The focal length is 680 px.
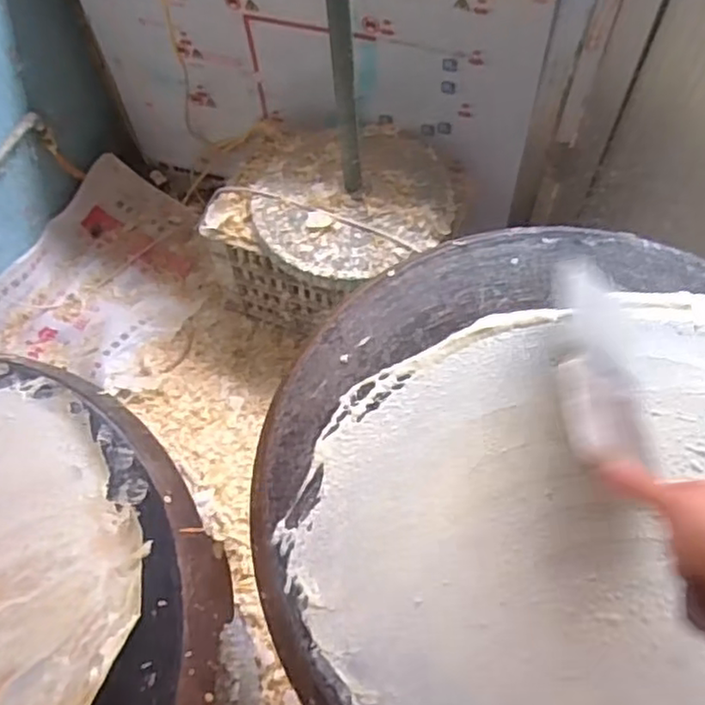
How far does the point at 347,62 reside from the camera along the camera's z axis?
3.631 ft

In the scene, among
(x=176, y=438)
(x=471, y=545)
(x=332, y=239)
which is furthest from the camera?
(x=176, y=438)

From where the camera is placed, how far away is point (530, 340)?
723 millimetres

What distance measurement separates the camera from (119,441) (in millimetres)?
688

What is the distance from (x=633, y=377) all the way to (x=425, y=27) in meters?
0.898

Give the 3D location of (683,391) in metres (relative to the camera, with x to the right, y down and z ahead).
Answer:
(0.340, 0.040, 0.693)

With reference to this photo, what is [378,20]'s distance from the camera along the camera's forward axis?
1.310m

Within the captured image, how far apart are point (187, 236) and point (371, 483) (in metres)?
1.325

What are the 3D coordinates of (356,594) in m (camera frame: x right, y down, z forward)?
(0.003, 0.214, 0.598)

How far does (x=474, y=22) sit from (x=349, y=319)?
796 millimetres

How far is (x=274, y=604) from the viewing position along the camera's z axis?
1.995 feet

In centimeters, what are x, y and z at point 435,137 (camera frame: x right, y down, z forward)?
(18.9, -48.9, 153.7)

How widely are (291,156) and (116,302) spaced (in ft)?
1.974

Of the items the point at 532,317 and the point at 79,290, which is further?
the point at 79,290

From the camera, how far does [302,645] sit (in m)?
0.581

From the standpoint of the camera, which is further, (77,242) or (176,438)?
(77,242)

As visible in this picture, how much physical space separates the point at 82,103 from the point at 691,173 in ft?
4.731

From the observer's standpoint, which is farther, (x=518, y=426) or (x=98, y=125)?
(x=98, y=125)

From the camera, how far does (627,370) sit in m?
0.693

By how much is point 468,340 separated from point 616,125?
2.625ft

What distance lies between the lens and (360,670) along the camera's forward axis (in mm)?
569

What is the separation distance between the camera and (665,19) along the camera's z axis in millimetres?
1094

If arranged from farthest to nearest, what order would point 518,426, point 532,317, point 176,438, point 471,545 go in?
point 176,438
point 532,317
point 518,426
point 471,545
